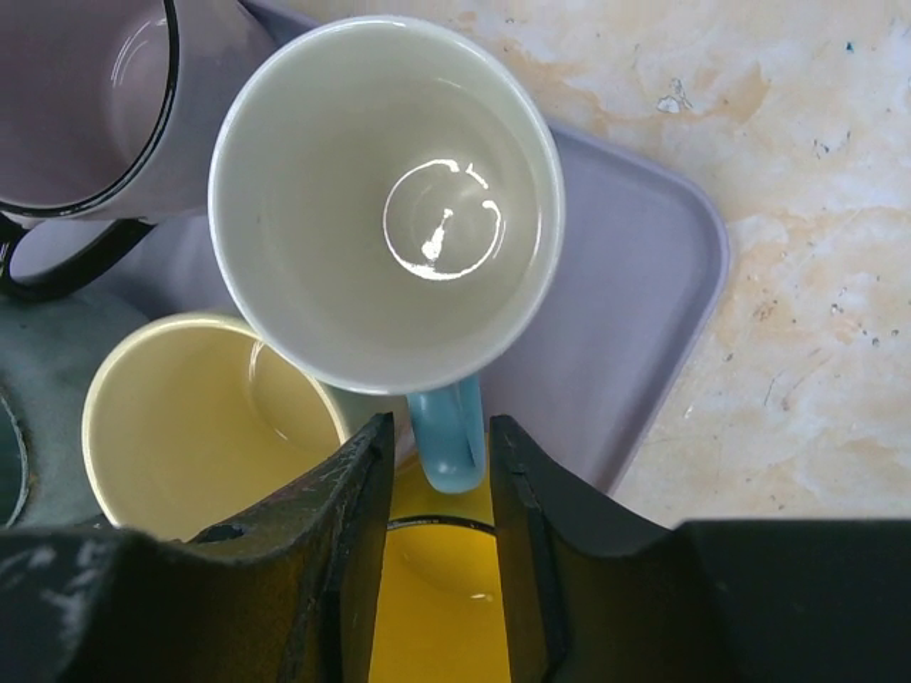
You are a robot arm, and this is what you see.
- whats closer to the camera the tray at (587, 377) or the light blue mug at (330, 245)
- That's the light blue mug.
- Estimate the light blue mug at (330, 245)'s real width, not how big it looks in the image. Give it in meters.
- Approximately 0.081 metres.
